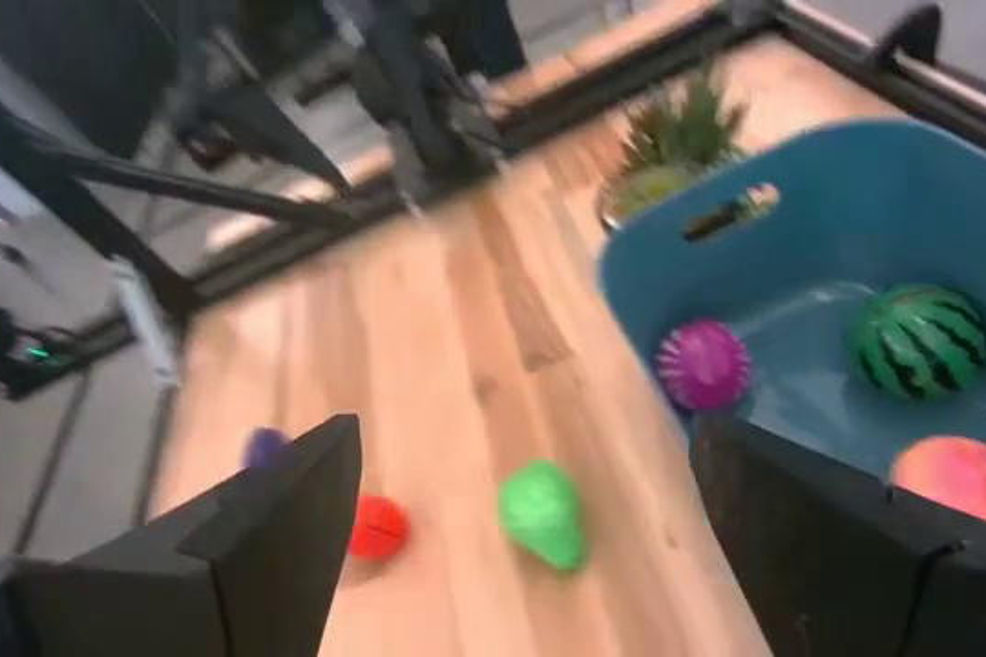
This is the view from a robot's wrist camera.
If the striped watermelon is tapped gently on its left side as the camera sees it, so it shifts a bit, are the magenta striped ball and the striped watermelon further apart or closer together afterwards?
further apart
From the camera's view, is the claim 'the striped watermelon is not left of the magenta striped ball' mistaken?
no
